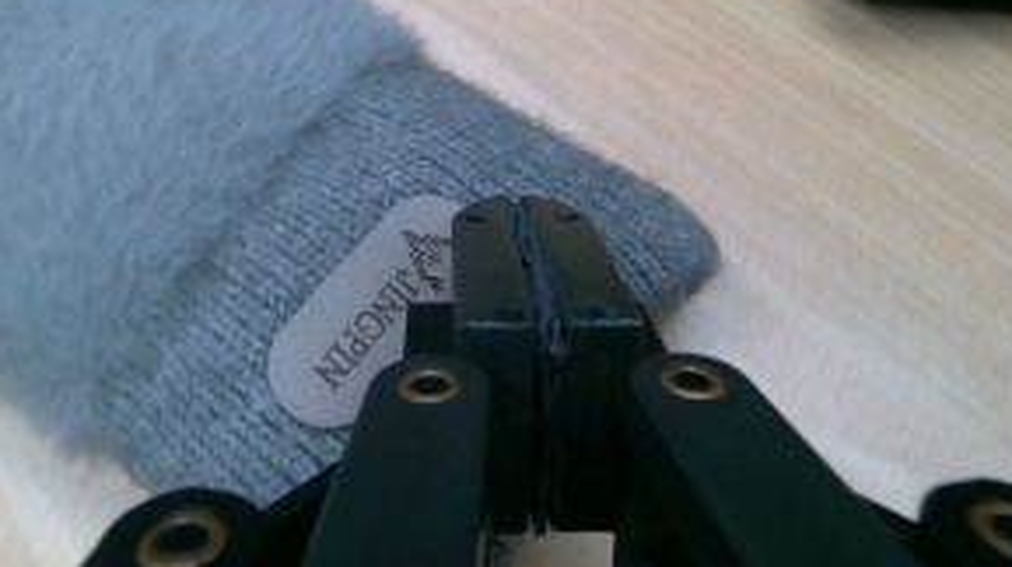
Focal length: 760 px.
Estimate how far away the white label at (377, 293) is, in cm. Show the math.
True size ≈ 4.0 cm
Endpoints: (290, 410), (447, 200)
Size in pixels = sqrt((447 - 290)^2 + (410 - 200)^2) = 262 px
Depth = focal length * true size / size in pixels = 760 * 4.0 / 262 = 11.6 cm
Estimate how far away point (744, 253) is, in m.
0.139
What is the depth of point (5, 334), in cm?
11.3
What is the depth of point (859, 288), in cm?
13.5
